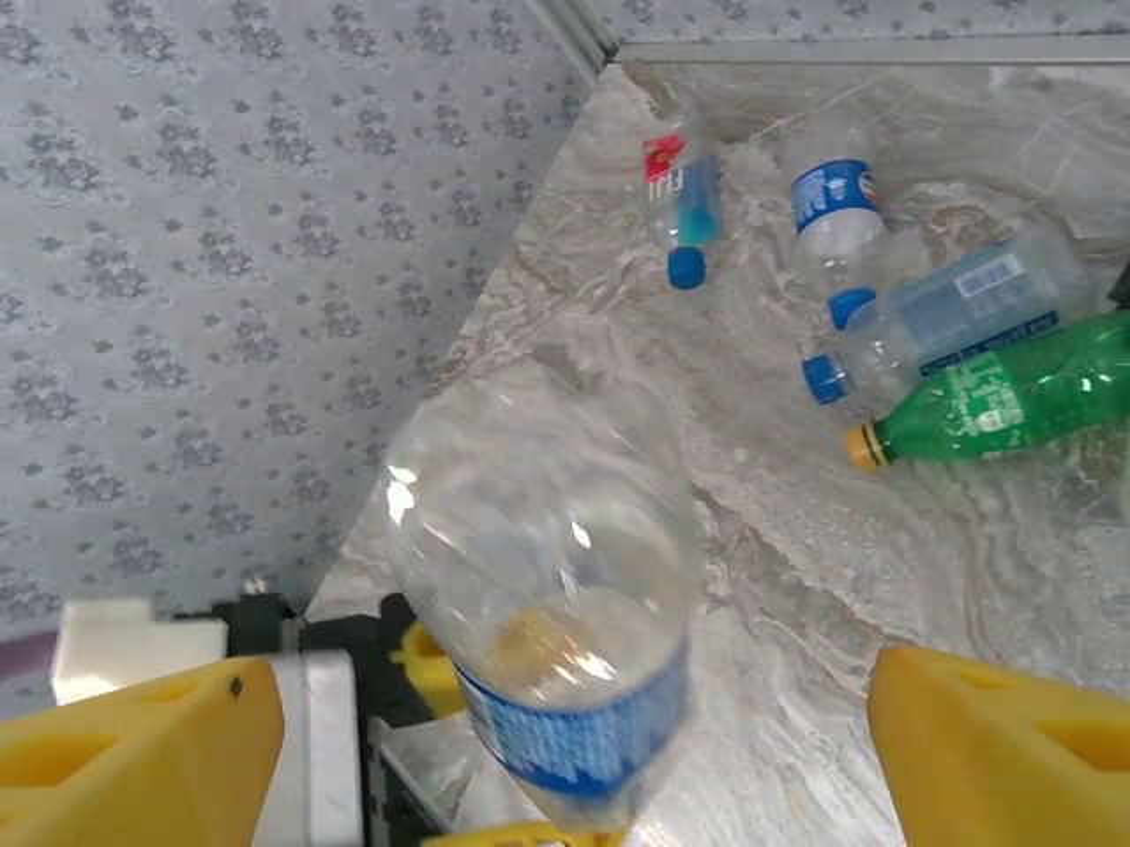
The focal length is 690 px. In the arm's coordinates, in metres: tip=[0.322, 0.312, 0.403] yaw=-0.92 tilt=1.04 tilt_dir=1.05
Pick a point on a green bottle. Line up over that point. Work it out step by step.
Green bottle: at (1049, 387)
Going straight down, the gripper lands at: (959, 751)
Error right in the image ≈ 0.093 m
Error up in the image ≈ 0.169 m
Image right, in the arm's axes = (cos(yaw), sin(yaw)) = (cos(-0.92), sin(-0.92)) = (0.606, -0.796)
Image up, in the arm's axes = (-sin(yaw), cos(yaw)) = (0.796, 0.606)
Move = error right * image right + error up * image up = 0.093 * (0.606, -0.796) + 0.169 * (0.796, 0.606) = (0.191, 0.028) m
Goal = tip + move = (0.322, 0.312) + (0.191, 0.028) = (0.513, 0.340) m
Distance to move = sqrt(0.191^2 + 0.028^2) = 0.193 m
Lined up before moving (within 0.02 m)? 0.193 >= 0.02, so no
